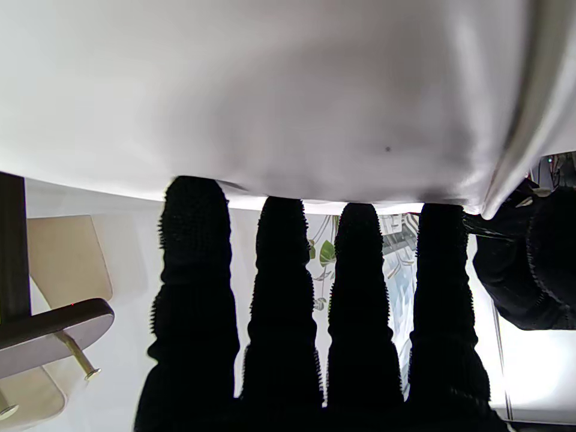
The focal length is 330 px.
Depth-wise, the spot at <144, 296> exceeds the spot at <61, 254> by 9 centimetres.
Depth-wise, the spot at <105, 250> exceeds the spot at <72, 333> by 23 centimetres.
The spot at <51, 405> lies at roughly 41 centimetres from the camera.
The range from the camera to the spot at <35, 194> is 42 centimetres.
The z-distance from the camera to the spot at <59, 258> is 43 centimetres.
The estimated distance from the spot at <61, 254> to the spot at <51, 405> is 17 centimetres.
